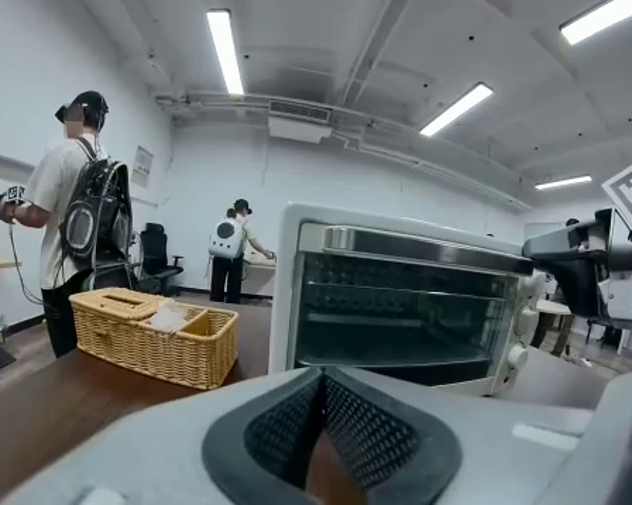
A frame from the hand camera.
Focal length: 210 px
(1) Could you estimate how far pixel [487, 162] is from the camera, in centimetres?
Solution: approx. 365 cm
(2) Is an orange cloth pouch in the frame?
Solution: no
(3) What distance is pixel [466, 129] from the camera at, in centimetres?
Solution: approx. 306 cm
(4) Find the metal handle and give the pixel. If something is missing from the image, reply "N/A".
Solution: [421, 243]
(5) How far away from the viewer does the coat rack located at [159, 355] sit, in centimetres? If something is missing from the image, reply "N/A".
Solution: N/A
